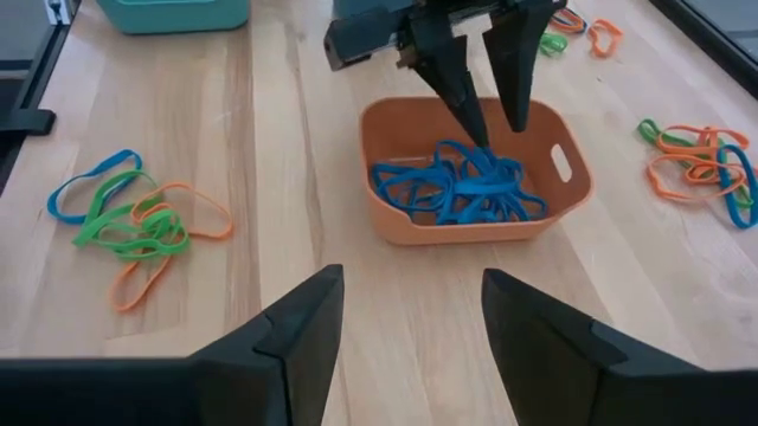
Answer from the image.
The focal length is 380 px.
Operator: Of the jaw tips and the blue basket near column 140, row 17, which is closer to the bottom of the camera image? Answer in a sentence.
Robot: The jaw tips are closer to the bottom edge than the blue basket near column 140, row 17.
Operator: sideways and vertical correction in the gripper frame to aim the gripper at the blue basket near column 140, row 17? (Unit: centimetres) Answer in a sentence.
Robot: The in-plane displacement from the gripper axis to the blue basket near column 140, row 17 amounts to 24.9 cm left and 10.8 cm up.
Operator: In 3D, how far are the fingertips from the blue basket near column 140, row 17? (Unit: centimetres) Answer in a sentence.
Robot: The separation between the fingertips and the blue basket near column 140, row 17 measures 42.4 cm.
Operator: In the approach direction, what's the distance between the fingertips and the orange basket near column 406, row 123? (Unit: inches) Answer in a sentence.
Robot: The remaining forward travel before the fingers are even with the orange basket near column 406, row 123 is 8.2 in.
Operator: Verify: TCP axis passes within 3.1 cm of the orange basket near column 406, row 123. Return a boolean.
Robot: true
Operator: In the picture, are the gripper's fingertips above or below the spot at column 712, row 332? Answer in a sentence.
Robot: In the picture, the gripper's fingertips are above the spot at column 712, row 332.
